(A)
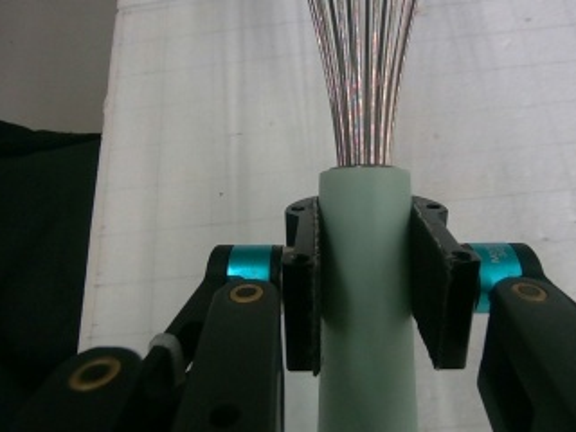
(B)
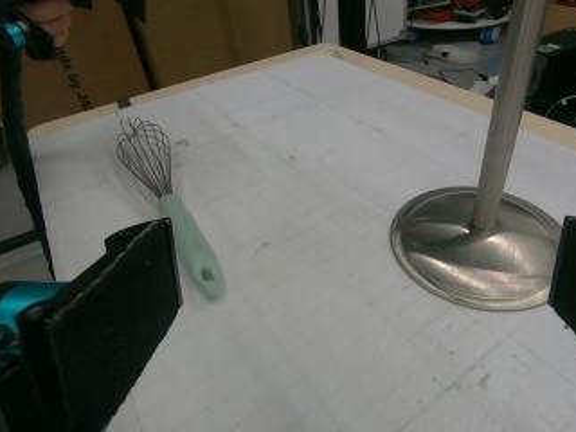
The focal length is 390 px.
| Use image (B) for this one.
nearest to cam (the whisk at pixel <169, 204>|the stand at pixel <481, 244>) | the stand |
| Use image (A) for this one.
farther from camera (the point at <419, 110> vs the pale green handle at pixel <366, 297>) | the point at <419, 110> |
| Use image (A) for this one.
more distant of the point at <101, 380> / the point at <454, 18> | the point at <454, 18> |
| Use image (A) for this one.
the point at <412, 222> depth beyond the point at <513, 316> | 2.3 cm |
